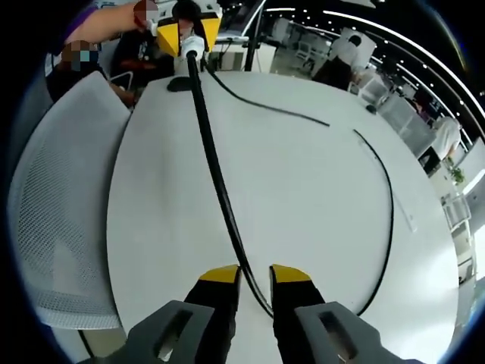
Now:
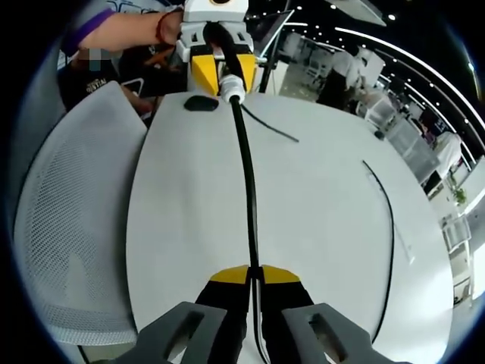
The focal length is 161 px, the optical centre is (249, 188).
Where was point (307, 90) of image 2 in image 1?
[297, 73]
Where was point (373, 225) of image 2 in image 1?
[370, 193]
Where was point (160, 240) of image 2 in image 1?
[139, 214]
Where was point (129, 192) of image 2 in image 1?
[113, 175]
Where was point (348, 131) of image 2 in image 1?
[337, 104]
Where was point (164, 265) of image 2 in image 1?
[142, 240]
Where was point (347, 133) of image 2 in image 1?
[337, 105]
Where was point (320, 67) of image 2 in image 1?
[310, 50]
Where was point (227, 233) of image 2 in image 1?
[206, 202]
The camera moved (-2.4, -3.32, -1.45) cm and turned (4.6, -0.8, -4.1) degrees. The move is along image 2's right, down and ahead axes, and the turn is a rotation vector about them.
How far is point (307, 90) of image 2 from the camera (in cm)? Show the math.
Match in image 1: (297, 73)
Lens distortion: too large to triangulate
Depth by eye ~ 340.0 cm
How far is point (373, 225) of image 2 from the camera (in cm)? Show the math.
Match in image 1: (370, 193)
Lens distortion: too large to triangulate
Depth by eye ~ 27.7 cm
